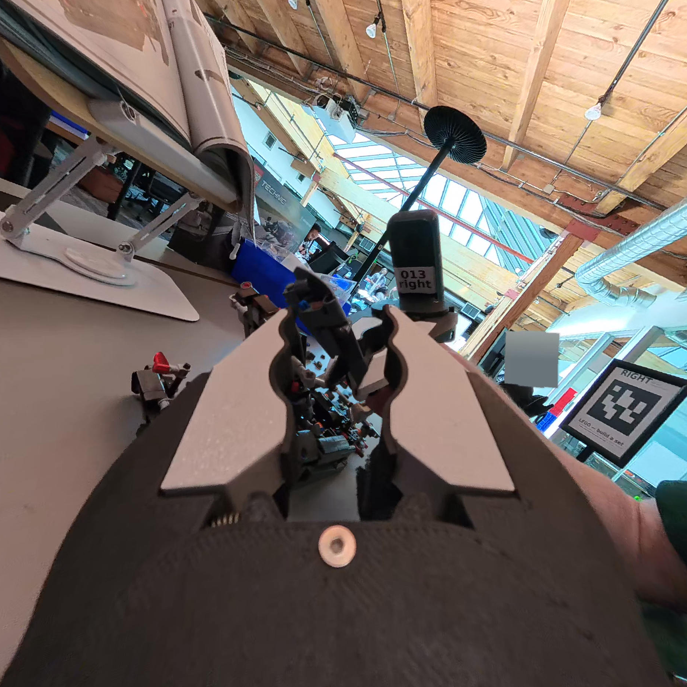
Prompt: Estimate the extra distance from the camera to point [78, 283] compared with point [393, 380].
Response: The gap is 0.204 metres.

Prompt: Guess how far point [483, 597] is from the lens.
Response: Its depth is about 0.045 metres.

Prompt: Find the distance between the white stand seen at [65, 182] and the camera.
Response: I'd estimate 0.273 metres.

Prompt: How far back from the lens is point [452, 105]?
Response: The depth is 3.919 metres.

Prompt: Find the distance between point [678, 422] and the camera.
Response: 3.281 metres or so.

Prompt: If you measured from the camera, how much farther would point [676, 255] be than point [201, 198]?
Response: Roughly 3.018 metres farther from the camera.

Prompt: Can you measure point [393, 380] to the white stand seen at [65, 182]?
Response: Somewhere around 0.364 metres.

